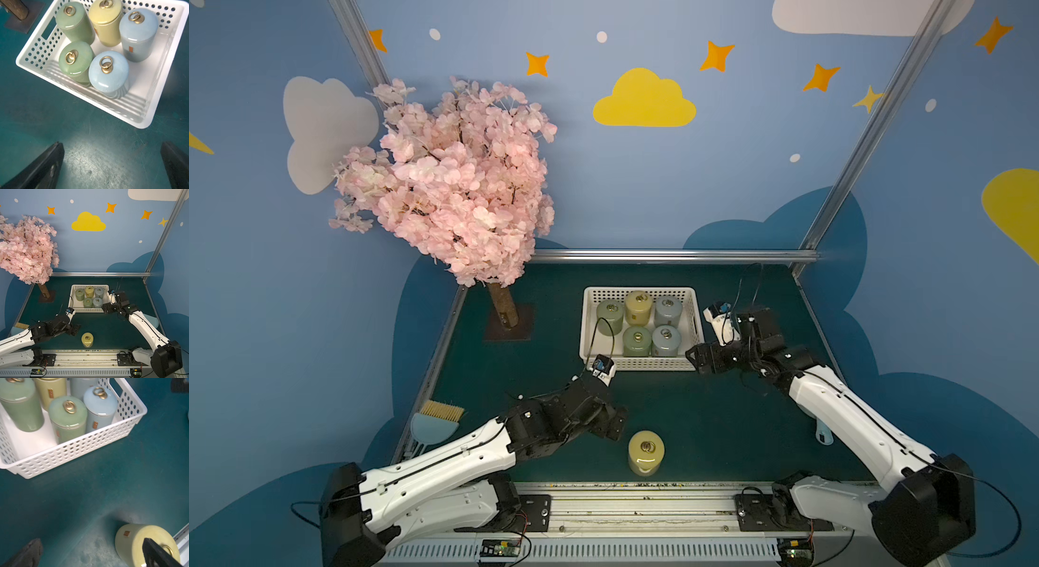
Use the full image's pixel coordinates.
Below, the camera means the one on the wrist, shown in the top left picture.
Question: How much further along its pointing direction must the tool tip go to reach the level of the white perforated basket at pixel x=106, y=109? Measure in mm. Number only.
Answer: 92

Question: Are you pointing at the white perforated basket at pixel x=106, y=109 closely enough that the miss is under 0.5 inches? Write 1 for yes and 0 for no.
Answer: 0

